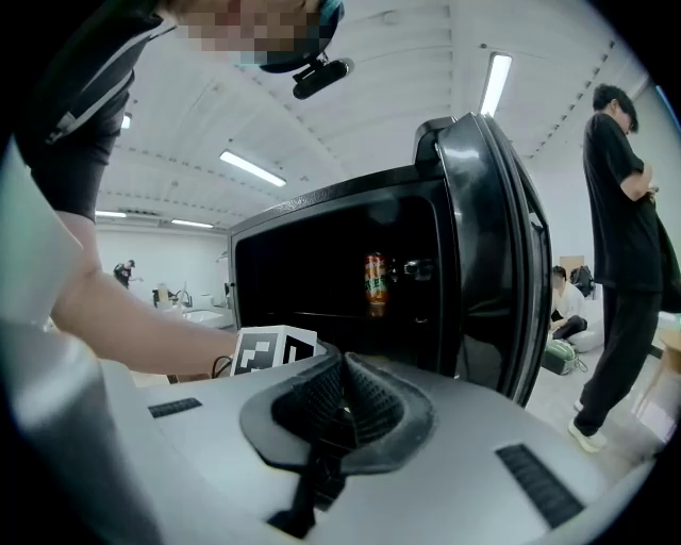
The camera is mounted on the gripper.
- Need depth of pixel 324,148 from the camera. Report lengths in centimeters. Return JSON.
- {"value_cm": 228}
- Camera-to-pixel 388,187 range? Report lengths in centimeters. Return JSON.
- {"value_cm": 16}
- How much farther from the viewer is pixel 368,166 than pixel 371,294? Report lengths in centimeters. Return JSON.
- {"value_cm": 256}
- Pixel 270,160 closer than 200 centimeters to the lens? Return JSON.
- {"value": false}
- Looking at this photo, what's the depth of pixel 201,227? Report lengths in centimeters. Return JSON.
- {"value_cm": 396}
- Let me check the distance from pixel 338,143 to pixel 324,148. Report lengths in centimeters. Return JSON.
- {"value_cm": 26}
- Not the pixel distance, the real one: how far is pixel 201,227 from pixel 371,294? Report lengths in centimeters. Return JSON.
- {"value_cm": 593}
